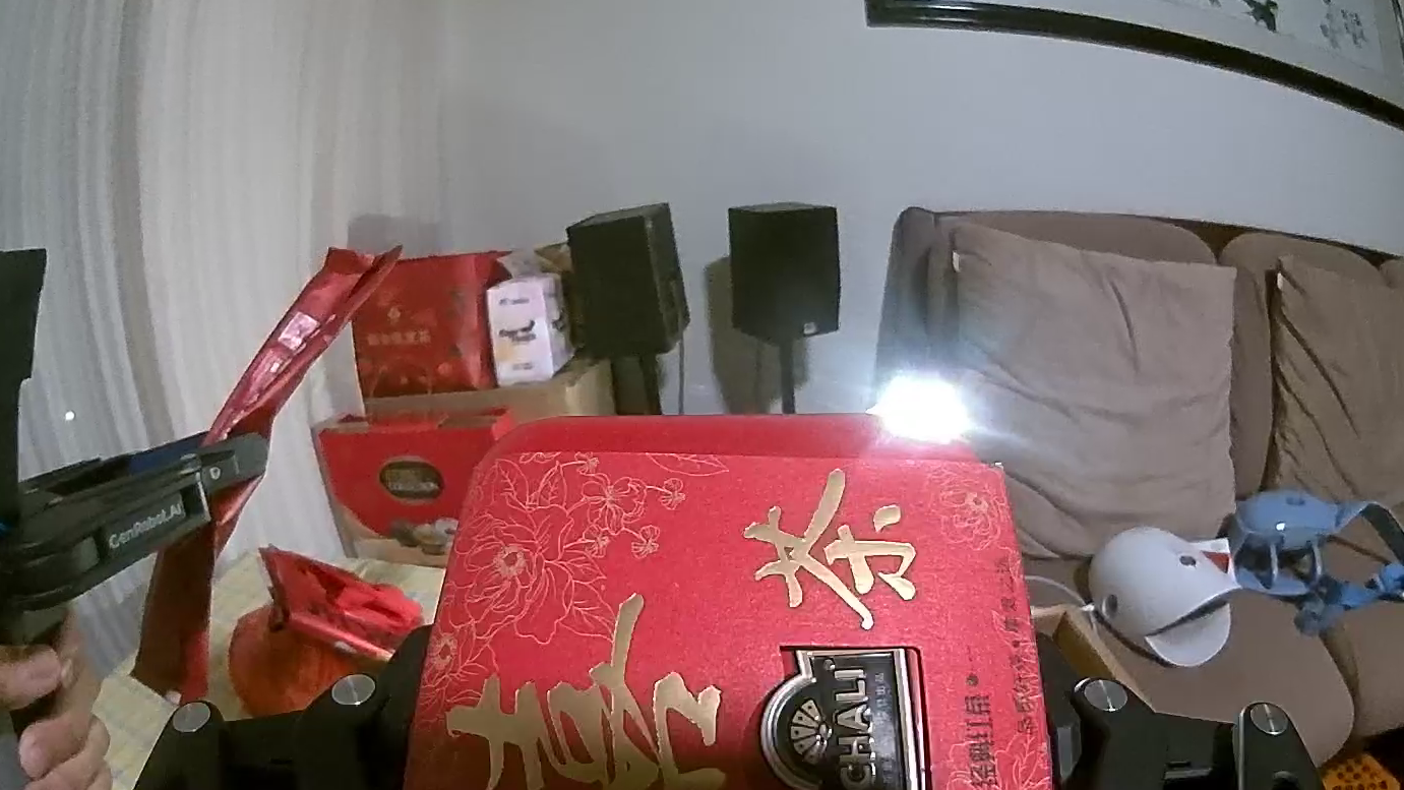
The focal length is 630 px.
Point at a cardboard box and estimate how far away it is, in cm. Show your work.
Location: (528, 305)
Edge pixels: (519, 277), (537, 382)
Span in pixels = sqrt((537 - 519)^2 + (382 - 277)^2) = 107 px
True span ≈ 16.6 cm
Distance = focal length * true span / span in pixels = 630 * 16.6 / 107 = 97.7 cm
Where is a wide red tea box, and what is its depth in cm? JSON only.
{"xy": [731, 718], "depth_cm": 6.0}
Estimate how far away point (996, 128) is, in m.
1.049
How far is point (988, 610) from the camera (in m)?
0.068
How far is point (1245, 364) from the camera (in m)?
0.854
